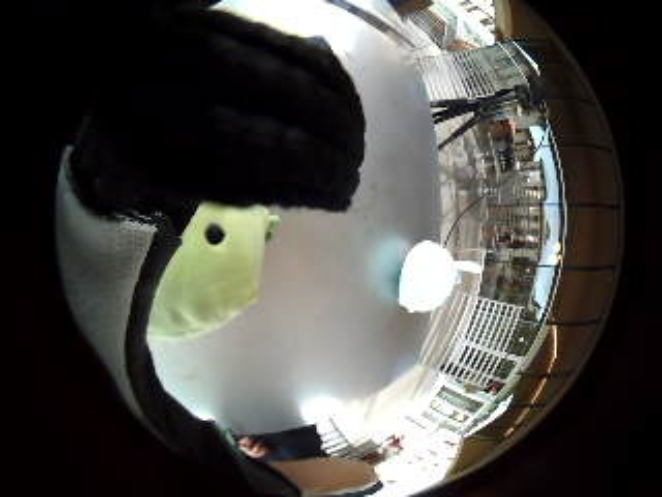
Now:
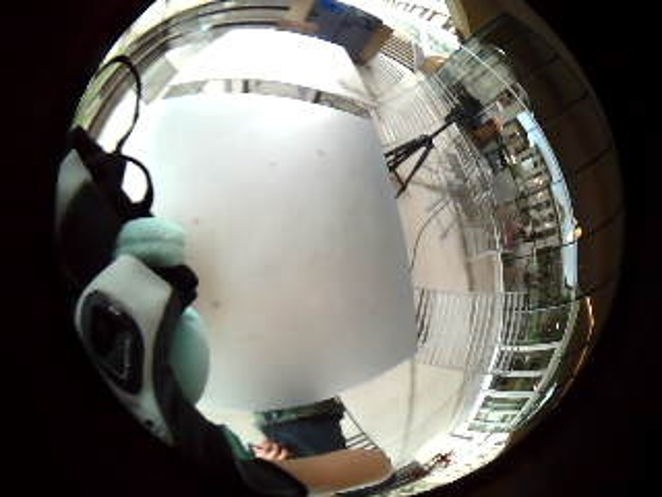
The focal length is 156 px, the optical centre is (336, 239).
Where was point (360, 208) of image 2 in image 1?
[403, 153]
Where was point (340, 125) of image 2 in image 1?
[379, 42]
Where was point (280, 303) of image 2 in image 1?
[227, 335]
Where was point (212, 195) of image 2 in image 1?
out of view
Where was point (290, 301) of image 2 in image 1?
[250, 330]
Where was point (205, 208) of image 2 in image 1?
out of view
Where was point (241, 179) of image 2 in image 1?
out of view
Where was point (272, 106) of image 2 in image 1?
out of view
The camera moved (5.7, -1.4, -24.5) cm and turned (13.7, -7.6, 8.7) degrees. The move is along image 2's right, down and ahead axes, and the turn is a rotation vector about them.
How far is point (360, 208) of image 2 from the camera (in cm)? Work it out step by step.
Same point in image 1: (403, 153)
Lens distortion: too large to triangulate
Depth by eye ≈ 51.8 cm
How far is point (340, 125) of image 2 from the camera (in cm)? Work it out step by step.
Same point in image 1: (379, 42)
Lens distortion: too large to triangulate
Depth by eye ≈ 55.4 cm
